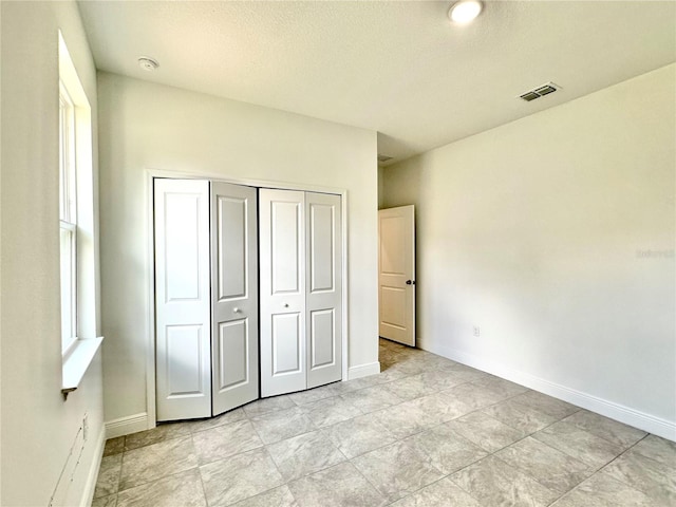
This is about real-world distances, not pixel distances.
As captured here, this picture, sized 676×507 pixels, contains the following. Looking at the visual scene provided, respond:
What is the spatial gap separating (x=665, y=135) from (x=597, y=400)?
7.25ft

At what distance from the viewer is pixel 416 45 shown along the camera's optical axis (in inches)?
85.2

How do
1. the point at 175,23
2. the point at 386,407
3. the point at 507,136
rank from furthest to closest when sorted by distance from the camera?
the point at 507,136
the point at 386,407
the point at 175,23

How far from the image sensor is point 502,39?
2.10m

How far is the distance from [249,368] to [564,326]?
9.76ft

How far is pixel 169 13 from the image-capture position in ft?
6.15

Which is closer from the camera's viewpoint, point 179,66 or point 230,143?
point 179,66

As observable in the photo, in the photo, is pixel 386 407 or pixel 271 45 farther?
pixel 386 407

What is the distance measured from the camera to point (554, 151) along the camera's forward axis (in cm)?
307

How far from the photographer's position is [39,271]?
1160 mm

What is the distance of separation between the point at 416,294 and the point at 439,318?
51cm

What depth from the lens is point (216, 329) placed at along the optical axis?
107 inches

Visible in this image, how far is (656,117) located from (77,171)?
417 centimetres

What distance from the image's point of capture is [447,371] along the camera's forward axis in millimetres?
3736

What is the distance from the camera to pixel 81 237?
2100 mm

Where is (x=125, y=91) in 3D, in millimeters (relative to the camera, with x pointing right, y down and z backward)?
(-1667, -1270, -2510)

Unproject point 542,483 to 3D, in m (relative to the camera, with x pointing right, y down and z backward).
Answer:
(1.24, 1.39, -1.94)

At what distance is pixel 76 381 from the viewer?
1441mm

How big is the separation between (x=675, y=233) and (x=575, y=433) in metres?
1.68

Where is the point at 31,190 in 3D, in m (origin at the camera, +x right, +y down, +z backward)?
(-1.05, -0.21, -1.09)

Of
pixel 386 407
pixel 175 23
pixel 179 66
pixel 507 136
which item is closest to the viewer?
pixel 175 23

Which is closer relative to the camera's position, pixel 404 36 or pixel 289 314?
pixel 404 36

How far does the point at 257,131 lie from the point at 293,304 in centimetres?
169
